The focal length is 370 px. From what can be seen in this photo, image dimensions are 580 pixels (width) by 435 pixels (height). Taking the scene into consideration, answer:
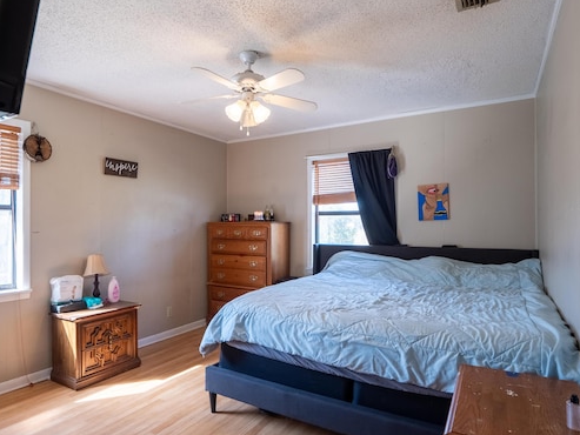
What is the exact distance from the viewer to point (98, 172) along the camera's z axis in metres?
3.63

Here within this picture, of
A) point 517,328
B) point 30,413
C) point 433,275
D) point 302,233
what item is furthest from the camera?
point 302,233

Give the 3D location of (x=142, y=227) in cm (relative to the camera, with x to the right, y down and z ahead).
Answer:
(-169, 12, 410)

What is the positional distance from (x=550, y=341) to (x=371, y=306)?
103cm

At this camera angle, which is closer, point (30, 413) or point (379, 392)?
point (379, 392)

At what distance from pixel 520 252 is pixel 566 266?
1759 millimetres

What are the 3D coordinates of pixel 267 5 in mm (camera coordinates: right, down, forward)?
(-135, -1211, 2143)

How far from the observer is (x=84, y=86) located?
3238 millimetres

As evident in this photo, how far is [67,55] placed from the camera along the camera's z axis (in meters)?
2.66

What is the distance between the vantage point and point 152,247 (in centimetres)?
421

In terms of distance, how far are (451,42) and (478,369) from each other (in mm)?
2160

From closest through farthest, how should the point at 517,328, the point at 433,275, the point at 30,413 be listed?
1. the point at 517,328
2. the point at 30,413
3. the point at 433,275

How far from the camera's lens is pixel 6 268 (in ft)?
9.71

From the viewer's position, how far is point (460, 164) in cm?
412

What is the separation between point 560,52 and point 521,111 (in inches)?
69.2

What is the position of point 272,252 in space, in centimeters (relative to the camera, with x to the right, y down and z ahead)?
(-23, 44, 455)

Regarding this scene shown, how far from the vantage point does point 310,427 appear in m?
2.47

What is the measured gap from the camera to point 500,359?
185 centimetres

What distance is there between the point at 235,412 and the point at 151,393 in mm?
771

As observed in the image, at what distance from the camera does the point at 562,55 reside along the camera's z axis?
7.21ft

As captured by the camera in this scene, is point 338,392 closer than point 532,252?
Yes

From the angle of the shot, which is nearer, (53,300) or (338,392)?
(338,392)

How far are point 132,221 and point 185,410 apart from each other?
2.17 m
